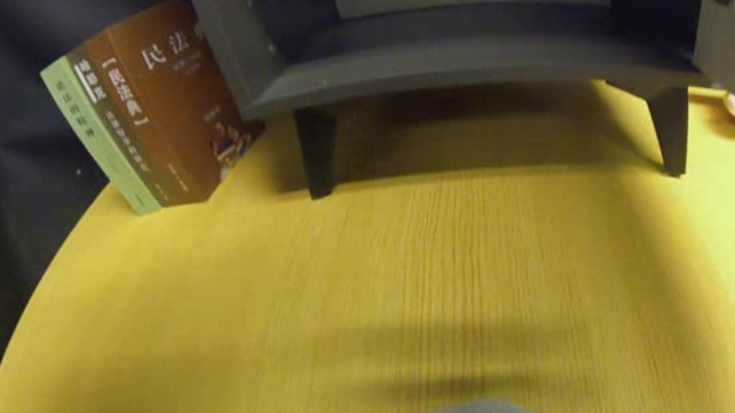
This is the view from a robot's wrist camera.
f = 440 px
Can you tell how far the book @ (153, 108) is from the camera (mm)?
399
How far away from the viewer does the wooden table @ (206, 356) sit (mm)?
296
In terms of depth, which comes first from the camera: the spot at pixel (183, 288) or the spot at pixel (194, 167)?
spot at pixel (183, 288)
